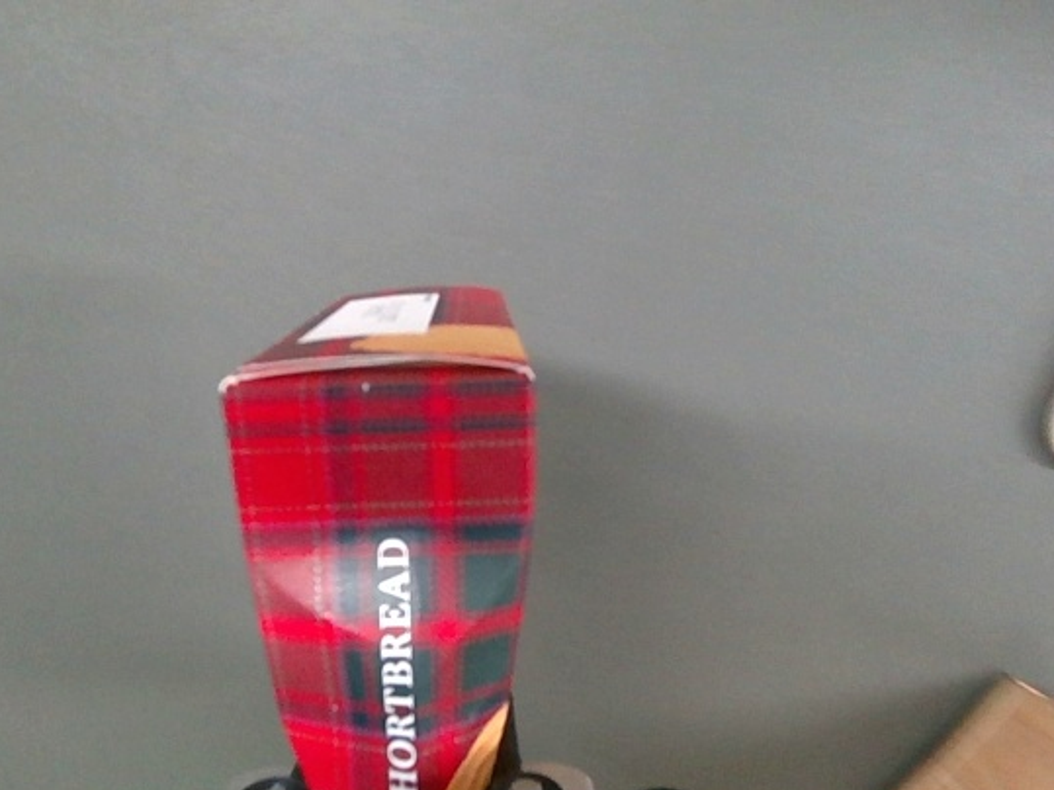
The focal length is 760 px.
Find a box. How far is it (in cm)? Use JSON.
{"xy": [380, 431], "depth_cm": 9.7}
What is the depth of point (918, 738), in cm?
50.2
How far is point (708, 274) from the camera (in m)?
0.38
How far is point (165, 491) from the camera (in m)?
0.41
